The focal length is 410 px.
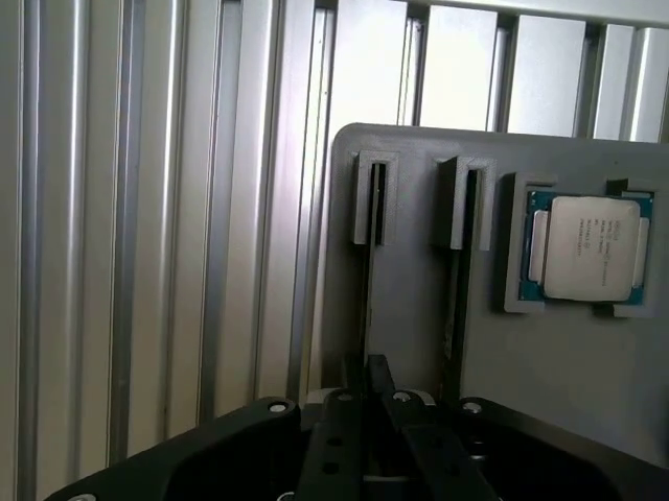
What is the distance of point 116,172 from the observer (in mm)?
175

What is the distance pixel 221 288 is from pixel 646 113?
0.675 ft

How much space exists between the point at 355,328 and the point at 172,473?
111mm

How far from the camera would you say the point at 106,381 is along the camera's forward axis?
7.05 inches

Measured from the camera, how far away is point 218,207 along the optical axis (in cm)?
17.8

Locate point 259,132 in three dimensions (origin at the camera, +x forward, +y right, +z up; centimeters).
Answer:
(17.6, -3.2, 5.3)

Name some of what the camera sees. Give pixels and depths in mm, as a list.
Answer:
- processor [593,245]: 167 mm
- grey holder [409,167]: 175 mm
- ribbed table [157,209]: 176 mm
- ram [367,271]: 168 mm

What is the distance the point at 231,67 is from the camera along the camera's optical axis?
6.89 inches

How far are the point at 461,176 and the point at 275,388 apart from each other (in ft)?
0.391

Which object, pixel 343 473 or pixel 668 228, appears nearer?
pixel 343 473

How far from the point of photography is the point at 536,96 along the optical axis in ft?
0.592

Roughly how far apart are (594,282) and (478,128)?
8.1 cm

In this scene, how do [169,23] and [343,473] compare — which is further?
[169,23]

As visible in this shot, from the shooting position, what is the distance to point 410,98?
179mm

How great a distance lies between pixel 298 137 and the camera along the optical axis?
0.581ft

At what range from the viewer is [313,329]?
0.182 m

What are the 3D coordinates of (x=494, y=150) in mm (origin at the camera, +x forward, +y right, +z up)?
(176, 69, 45)

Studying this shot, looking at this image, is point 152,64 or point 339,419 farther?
point 152,64
